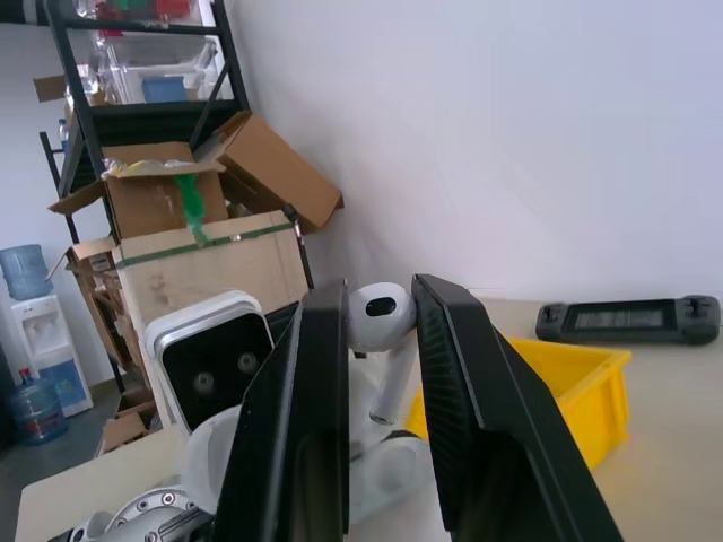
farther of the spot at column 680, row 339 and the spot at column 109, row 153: spot at column 109, row 153
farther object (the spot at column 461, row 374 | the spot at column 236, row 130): spot at column 236, row 130
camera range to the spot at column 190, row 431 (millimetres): 174
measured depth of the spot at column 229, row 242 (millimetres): 1050
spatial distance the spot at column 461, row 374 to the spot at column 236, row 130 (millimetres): 1099
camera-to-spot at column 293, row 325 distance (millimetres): 74
